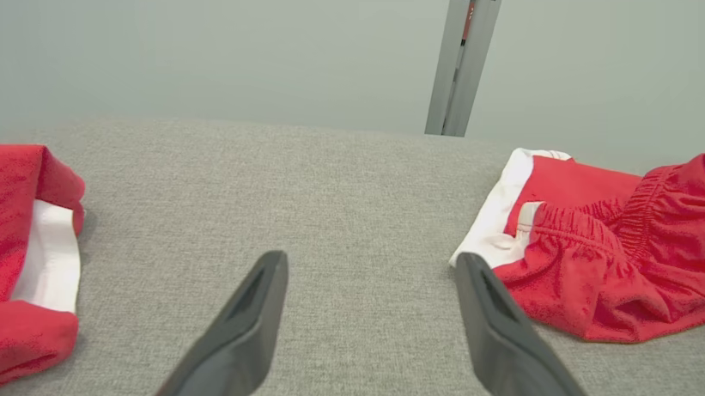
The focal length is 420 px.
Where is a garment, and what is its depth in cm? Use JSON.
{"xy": [616, 250], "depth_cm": 21.9}
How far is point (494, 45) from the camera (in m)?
0.656
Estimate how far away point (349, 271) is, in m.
0.242
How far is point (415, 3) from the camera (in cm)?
61.0
